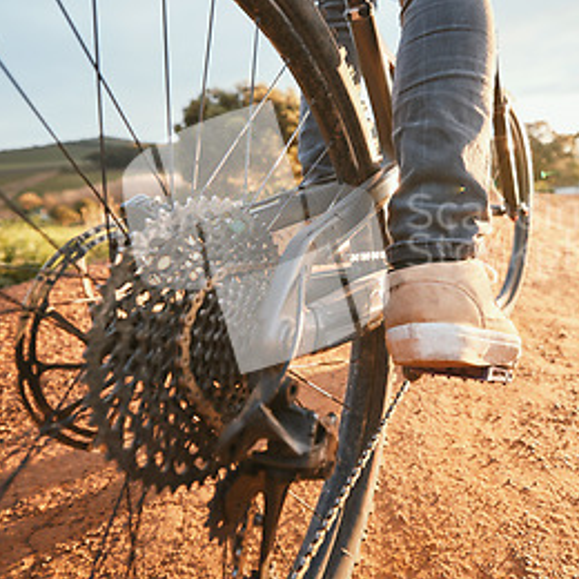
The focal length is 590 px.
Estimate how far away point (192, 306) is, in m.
0.446
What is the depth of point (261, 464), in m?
0.439
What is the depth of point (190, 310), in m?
0.443
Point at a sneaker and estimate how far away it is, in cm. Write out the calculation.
Location: (448, 319)
Opposite edges: (390, 295), (519, 350)
Span in pixels = √((519 − 390)² + (350 − 295)²) = 140 px
Real span ≈ 11.3 cm
Depth = focal length × real span / span in pixels = 590 × 11.3 / 140 = 47.6 cm
